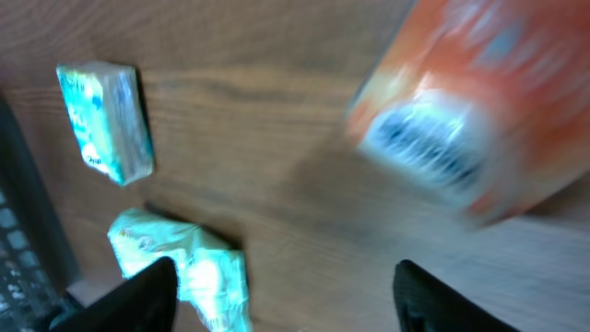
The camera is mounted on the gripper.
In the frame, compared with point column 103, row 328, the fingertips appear higher.
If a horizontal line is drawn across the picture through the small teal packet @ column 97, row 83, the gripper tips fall below it.
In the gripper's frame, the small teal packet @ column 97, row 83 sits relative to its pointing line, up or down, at 4.3 cm up.
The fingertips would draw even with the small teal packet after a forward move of 10.2 cm.
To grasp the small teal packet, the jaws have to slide left.
